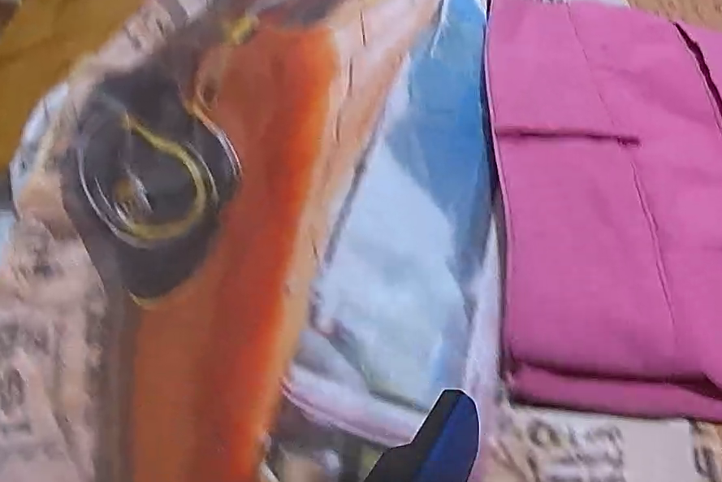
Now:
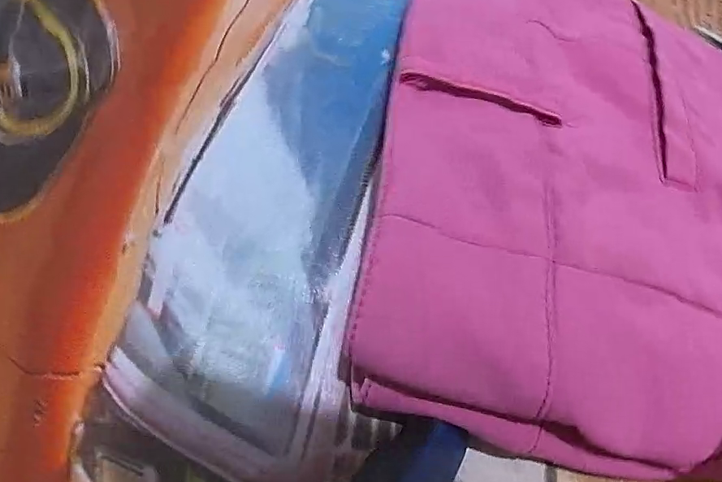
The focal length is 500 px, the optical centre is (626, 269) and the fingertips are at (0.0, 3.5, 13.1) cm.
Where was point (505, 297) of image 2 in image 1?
[626, 283]
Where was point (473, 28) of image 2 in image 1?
[545, 81]
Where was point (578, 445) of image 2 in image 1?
[709, 395]
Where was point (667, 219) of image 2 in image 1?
out of view
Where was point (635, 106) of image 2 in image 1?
[700, 113]
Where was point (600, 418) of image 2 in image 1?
out of view
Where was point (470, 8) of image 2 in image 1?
[538, 65]
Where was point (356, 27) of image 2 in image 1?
[451, 94]
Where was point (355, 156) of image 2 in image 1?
[478, 188]
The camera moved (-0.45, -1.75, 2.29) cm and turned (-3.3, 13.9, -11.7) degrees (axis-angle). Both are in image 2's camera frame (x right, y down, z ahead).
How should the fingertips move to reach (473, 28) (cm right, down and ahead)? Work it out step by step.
Same point in image 1: (545, 81)
Lens distortion: too large to triangulate
Depth by eye ≈ 13.9 cm
Right of the camera ≈ -4.8 cm
Down from the camera ≈ -7.6 cm
Offset = (right, down, depth) − fingertips = (-4.8, -7.6, 13.9) − (0.0, 3.5, 13.1) = (-4.8, -11.1, 0.8) cm
Would the fingertips close on that exact spot? no
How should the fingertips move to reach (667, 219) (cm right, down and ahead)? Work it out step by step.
Same point in image 1: out of view, so can't triangulate
Depth by eye ≈ 15.6 cm
Right of the camera = (x − centre x) × depth ÷ focal length = (667 − 626) × 15.6 ÷ 500 = 1.3 cm
Down from the camera = (y − centre y) × depth ÷ focal length = (219 − 269) × 15.6 ÷ 500 = -1.6 cm
Offset = (right, down, depth) − fingertips = (1.3, -1.6, 15.6) − (0.0, 3.5, 13.1) = (1.3, -5.1, 2.5) cm
Would the fingertips close on that exact spot? no
